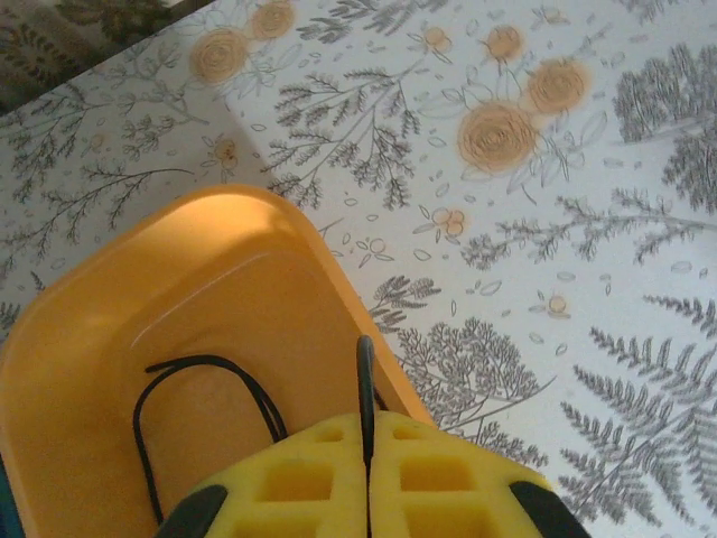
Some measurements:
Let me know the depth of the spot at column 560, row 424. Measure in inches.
8.0 in
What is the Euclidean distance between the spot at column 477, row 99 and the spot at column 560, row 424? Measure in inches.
6.7 in
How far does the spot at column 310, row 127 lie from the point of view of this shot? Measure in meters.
0.255 m
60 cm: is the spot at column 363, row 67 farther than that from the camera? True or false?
false
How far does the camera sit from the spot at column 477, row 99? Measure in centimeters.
23.8 cm
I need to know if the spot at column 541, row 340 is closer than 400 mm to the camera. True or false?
true
